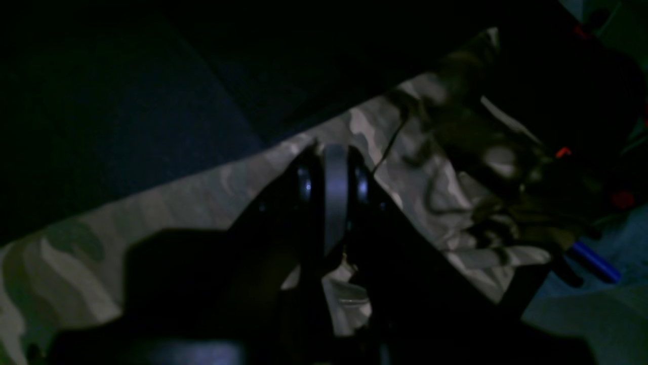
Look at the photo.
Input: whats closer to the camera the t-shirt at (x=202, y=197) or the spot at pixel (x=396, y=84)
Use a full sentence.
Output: The t-shirt at (x=202, y=197) and the spot at pixel (x=396, y=84) differ in depth, and the closer of them is the t-shirt at (x=202, y=197).
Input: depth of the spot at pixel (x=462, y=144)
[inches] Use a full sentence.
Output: The distance between the lens and the spot at pixel (x=462, y=144) is 9.5 inches.
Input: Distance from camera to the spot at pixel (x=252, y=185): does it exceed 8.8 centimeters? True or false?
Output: true
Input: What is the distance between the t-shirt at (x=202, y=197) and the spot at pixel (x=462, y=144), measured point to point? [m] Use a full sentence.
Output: The t-shirt at (x=202, y=197) and the spot at pixel (x=462, y=144) sit about 0.214 meters from each other.
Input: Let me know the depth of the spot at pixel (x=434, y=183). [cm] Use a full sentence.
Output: In camera coordinates, the spot at pixel (x=434, y=183) has a depth of 22.6 centimeters.
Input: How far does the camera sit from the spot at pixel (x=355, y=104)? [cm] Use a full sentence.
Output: Looking through the camera, the spot at pixel (x=355, y=104) is about 25.1 centimeters away.
